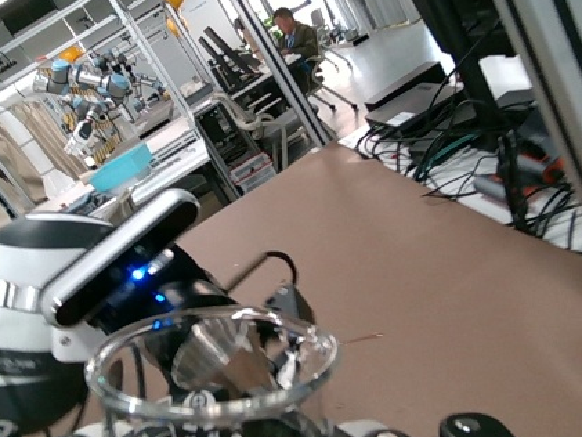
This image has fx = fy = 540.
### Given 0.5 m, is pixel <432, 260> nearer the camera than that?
nope

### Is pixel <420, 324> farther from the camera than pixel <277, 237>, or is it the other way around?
pixel <277, 237>

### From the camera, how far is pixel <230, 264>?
1.174 m

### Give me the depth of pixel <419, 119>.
1.209 m

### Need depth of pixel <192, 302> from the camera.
0.260 m

